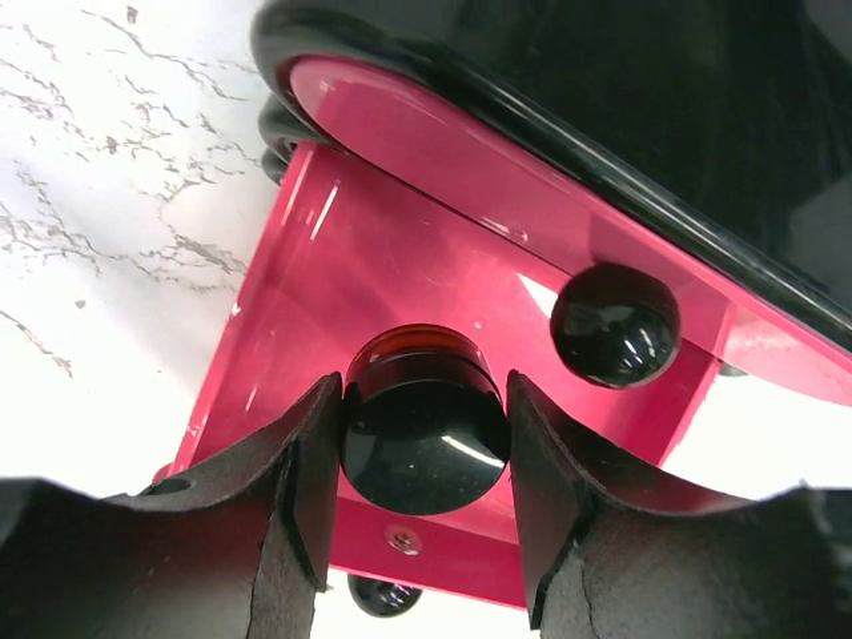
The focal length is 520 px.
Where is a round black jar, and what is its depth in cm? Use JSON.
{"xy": [426, 453], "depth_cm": 12.7}
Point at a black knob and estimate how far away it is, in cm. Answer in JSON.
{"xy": [615, 325], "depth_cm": 11.8}
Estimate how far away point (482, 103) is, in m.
0.081
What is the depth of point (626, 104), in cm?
8.8
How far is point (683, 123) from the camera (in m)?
0.092
